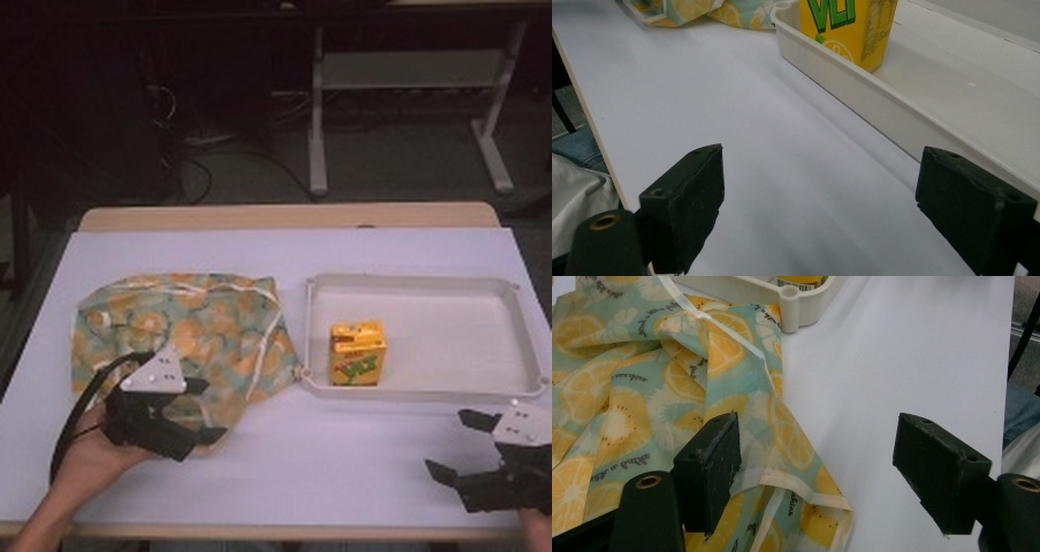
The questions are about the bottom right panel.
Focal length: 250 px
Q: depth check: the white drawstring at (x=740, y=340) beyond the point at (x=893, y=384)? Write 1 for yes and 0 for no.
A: 0
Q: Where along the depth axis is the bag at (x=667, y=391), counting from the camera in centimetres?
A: roughly 14.4 cm
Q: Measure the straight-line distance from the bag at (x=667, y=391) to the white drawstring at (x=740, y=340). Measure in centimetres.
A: roughly 5.3 cm
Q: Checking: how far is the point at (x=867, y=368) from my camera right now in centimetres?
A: roughly 20.7 cm
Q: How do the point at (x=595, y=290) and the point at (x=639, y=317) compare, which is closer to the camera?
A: the point at (x=639, y=317)
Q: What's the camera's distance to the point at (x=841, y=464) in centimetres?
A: roughly 16.8 cm
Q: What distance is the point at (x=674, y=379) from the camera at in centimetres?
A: roughly 15.3 cm
